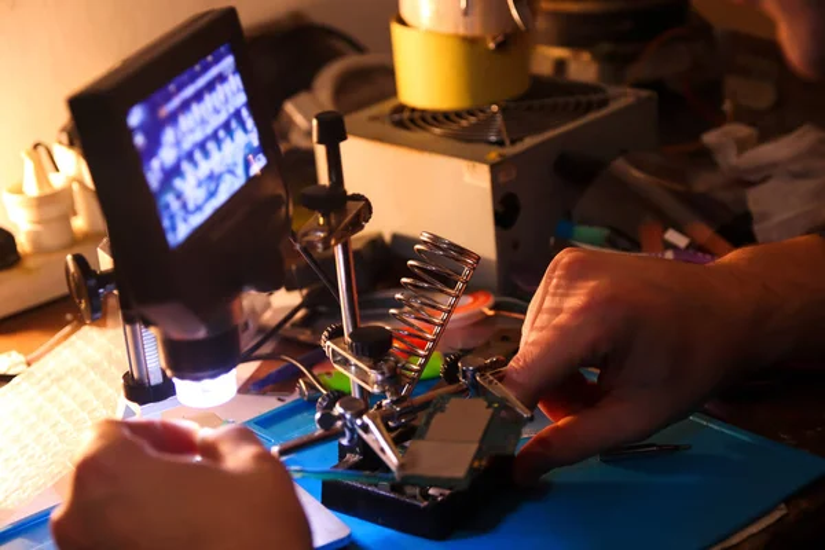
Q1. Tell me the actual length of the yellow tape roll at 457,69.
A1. 9.1 centimetres

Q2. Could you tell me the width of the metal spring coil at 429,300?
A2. 3.3 centimetres

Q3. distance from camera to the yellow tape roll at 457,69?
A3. 107.8 centimetres

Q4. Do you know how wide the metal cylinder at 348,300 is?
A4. 0.8 centimetres

